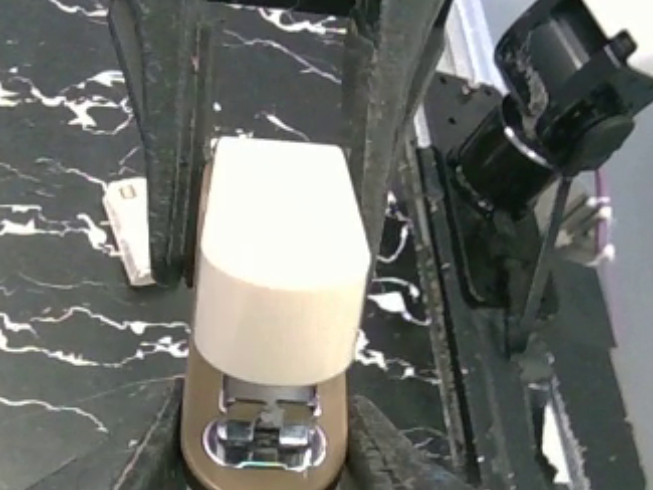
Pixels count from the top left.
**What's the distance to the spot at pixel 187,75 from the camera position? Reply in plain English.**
I'd estimate 137 mm.

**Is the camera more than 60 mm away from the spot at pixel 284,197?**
Yep.

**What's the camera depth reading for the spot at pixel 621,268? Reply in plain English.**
584 mm.

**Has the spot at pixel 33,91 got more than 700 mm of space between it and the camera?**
Nope.

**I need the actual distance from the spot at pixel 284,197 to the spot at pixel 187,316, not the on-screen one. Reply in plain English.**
My estimate is 298 mm.

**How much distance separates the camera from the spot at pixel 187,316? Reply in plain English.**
That's 408 mm.

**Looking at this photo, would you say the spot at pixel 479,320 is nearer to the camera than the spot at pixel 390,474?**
Nope.

